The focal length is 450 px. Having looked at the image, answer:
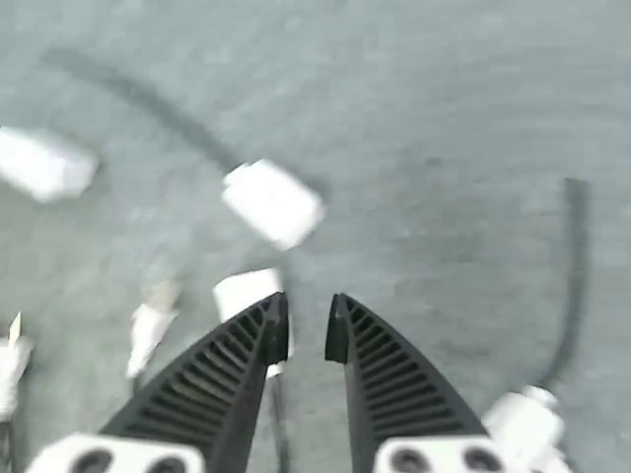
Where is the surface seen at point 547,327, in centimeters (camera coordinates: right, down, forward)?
(13.5, 5.5, 25.6)

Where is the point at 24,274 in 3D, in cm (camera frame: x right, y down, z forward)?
(-17.9, 2.7, 28.0)

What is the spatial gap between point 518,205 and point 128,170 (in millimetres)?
242

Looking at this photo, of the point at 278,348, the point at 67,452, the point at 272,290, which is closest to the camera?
the point at 67,452

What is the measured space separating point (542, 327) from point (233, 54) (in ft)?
0.84

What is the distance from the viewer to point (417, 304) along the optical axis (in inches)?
10.25

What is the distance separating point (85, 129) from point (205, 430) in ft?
0.87

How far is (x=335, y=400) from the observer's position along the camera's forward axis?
25.1 centimetres

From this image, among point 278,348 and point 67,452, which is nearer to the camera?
point 67,452

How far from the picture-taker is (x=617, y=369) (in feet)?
0.82

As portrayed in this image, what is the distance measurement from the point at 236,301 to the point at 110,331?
0.08m

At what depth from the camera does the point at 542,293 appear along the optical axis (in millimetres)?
260

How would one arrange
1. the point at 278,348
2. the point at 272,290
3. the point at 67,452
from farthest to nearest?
the point at 272,290
the point at 278,348
the point at 67,452

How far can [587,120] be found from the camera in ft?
0.92

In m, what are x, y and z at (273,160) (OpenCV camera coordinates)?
(-0.023, -0.045, 0.283)

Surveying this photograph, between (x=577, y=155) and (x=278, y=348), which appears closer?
(x=278, y=348)

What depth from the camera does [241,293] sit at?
0.840 ft

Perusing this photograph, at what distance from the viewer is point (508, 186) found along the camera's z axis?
0.28 m

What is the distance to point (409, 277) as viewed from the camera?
0.866 feet

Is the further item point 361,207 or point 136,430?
point 361,207

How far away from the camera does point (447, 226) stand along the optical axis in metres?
0.27

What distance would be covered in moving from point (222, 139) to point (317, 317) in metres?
0.13

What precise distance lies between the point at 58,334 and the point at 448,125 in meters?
0.27
